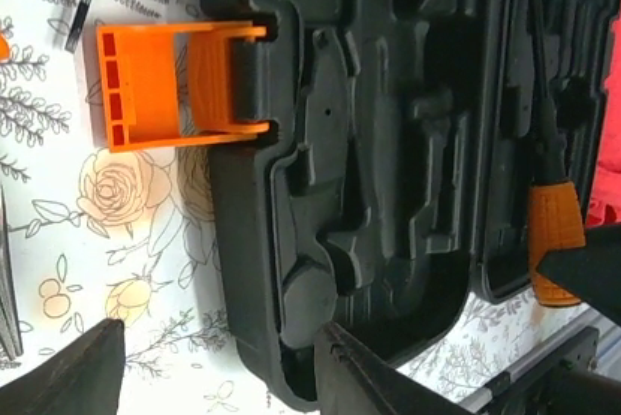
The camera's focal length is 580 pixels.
[request] Turned upside down by a half turn, would the image show the screwdriver at <554, 229> in its left half?
[reply] yes
[request] If the gripper closed right now aiming at the screwdriver at <554, 229>, on which side of the screwdriver at <554, 229>, from the camera's view, would the gripper close, left or right?
[reply] left
